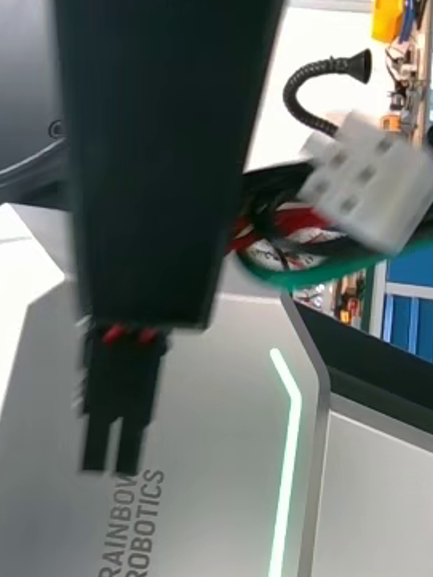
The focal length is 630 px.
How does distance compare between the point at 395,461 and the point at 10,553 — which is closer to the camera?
the point at 10,553

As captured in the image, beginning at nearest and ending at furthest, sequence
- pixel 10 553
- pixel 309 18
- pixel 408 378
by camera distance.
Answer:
1. pixel 10 553
2. pixel 408 378
3. pixel 309 18

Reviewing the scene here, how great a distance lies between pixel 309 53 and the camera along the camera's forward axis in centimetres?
344.7

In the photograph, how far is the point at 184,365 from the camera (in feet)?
0.769

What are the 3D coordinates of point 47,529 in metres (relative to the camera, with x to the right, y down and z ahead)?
(-0.056, 0.080, 0.212)

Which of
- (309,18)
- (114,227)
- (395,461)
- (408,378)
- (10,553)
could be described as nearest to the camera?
(114,227)

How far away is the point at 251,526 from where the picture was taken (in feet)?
0.757

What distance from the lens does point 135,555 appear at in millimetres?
216

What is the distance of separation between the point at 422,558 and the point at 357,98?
3.114 meters

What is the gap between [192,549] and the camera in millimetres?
223

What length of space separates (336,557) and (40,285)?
0.153 meters

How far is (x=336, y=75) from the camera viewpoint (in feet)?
10.322

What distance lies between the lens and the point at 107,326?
0.307 feet

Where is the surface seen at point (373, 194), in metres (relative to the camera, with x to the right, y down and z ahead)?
(0.021, -0.013, 0.084)

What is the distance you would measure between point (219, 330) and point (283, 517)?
7.4 centimetres

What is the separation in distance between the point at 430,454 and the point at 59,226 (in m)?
0.185

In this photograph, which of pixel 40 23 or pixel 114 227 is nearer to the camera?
pixel 114 227

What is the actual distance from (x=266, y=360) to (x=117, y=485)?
2.81 inches

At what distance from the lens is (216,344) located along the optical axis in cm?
24.0

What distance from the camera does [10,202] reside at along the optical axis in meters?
0.282

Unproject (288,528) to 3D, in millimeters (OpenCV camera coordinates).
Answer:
(27, 90, 238)

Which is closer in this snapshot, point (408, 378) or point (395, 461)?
point (395, 461)

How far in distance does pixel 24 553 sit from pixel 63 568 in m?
0.013
